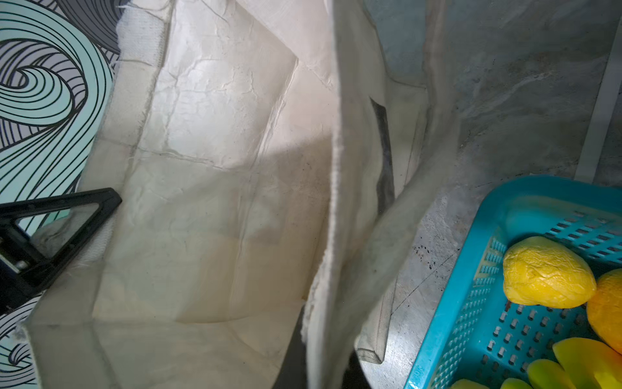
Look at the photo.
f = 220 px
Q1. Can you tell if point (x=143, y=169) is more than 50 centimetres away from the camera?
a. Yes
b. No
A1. b

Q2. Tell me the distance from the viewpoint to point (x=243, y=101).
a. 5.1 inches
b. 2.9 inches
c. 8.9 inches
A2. c

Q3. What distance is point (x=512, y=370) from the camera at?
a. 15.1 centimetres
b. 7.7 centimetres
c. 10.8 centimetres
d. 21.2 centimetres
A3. d

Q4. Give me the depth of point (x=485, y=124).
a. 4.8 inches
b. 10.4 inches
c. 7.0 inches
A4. b

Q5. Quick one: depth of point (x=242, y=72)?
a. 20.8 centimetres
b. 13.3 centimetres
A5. a

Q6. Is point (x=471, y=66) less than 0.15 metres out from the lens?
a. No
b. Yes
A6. a

